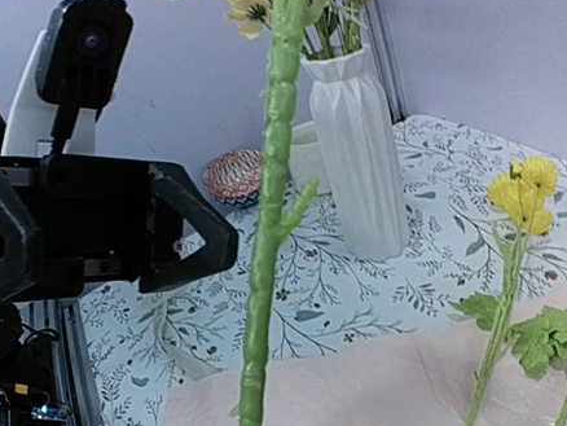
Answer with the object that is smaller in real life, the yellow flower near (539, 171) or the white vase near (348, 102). the yellow flower
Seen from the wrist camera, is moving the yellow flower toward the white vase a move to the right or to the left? left
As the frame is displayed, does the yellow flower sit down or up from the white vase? down
